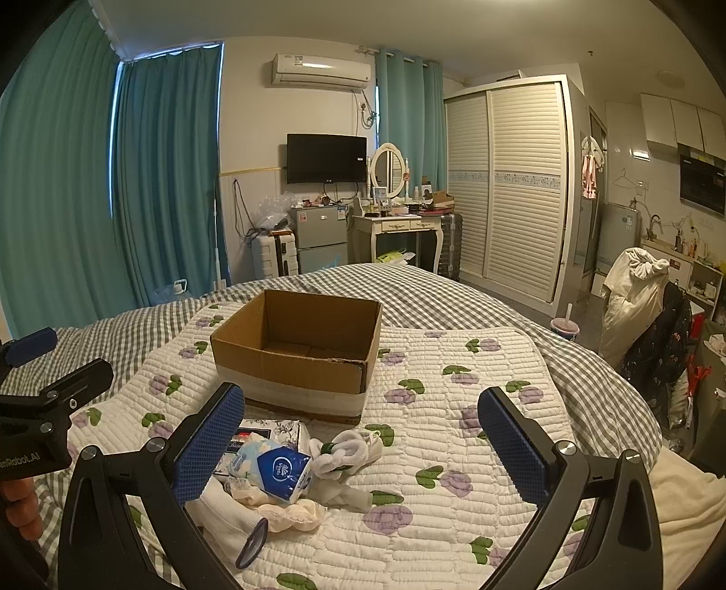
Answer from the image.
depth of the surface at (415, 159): 2.51 meters
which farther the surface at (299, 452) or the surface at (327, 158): the surface at (327, 158)
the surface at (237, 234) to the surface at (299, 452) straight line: 2.19 meters
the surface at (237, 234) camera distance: 2.08 meters
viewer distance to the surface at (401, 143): 2.38 meters
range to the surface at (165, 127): 1.47 meters
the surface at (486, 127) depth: 2.09 meters
